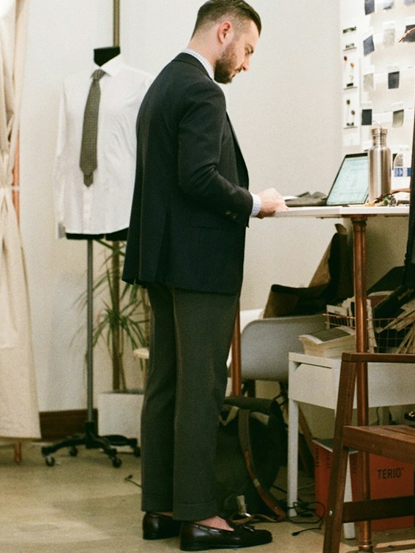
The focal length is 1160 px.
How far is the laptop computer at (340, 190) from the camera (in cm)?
407.0
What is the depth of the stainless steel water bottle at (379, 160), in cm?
380.7
